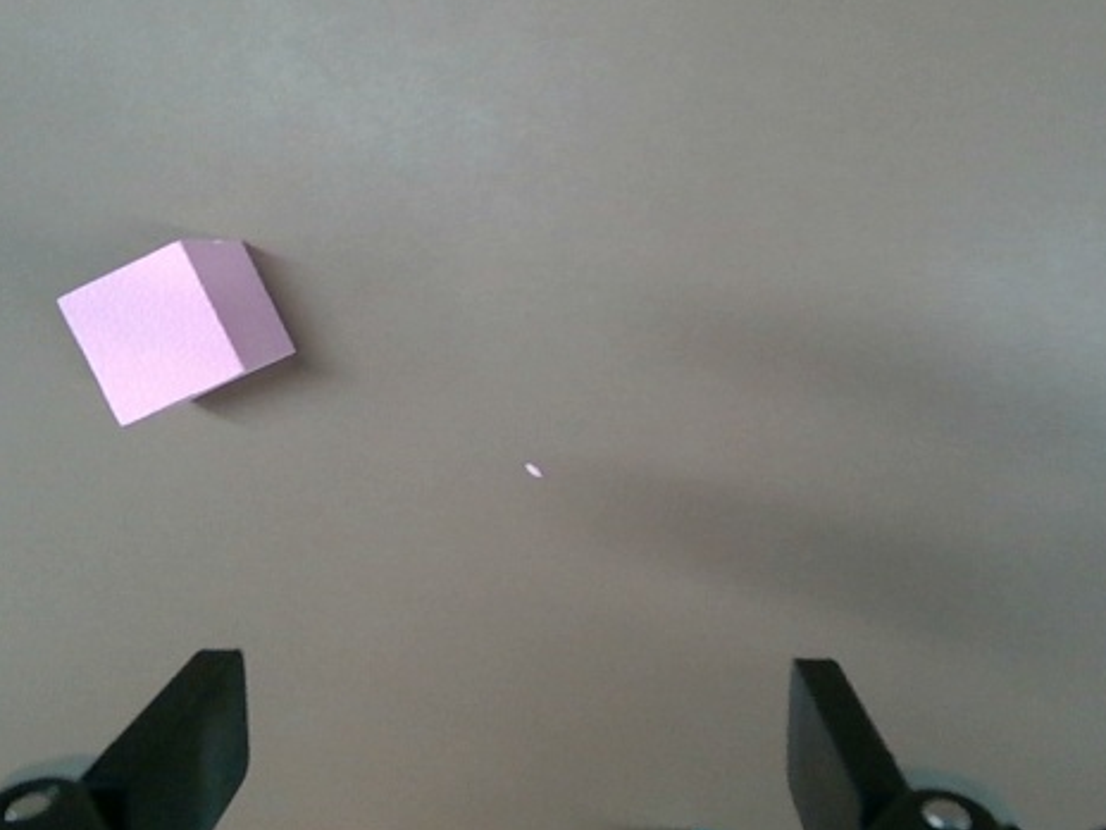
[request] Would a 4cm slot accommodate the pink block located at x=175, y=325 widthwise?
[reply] no
